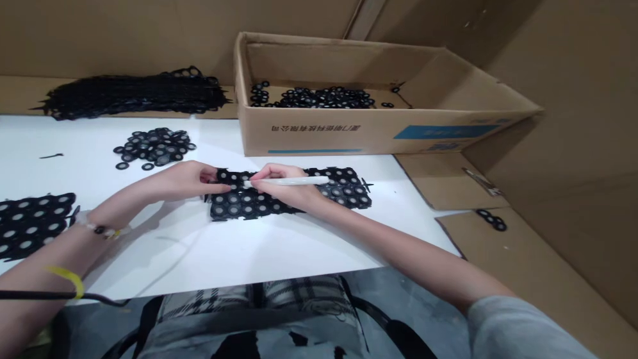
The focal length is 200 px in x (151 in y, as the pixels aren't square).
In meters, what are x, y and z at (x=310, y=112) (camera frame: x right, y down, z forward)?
(-0.012, -0.126, 0.277)

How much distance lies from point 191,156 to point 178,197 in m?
0.152

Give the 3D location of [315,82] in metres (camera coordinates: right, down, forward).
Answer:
(-0.009, -0.337, 0.504)

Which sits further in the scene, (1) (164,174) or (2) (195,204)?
(2) (195,204)

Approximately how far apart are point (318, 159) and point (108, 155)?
1.250ft

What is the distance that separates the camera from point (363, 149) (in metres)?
0.415

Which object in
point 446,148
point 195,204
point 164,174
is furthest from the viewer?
point 446,148

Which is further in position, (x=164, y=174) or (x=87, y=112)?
(x=87, y=112)

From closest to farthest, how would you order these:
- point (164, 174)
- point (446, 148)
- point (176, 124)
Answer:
point (164, 174) < point (176, 124) < point (446, 148)

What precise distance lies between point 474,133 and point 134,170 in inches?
24.25

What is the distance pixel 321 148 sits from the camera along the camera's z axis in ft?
1.245

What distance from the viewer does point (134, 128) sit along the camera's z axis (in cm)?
31.3

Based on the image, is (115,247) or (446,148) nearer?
(115,247)

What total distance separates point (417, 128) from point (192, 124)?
427 mm

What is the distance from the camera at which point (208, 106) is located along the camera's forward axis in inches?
15.47

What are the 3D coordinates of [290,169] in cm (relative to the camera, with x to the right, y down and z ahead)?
(-4.2, -1.9, 29.1)

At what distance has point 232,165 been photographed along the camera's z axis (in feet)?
1.118

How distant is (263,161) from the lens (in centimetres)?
37.4

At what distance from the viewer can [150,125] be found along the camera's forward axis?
1.080 ft

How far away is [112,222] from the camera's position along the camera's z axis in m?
0.176

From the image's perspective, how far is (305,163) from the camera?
0.396 m

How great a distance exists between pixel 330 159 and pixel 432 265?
0.251m

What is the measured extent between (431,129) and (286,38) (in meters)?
0.364
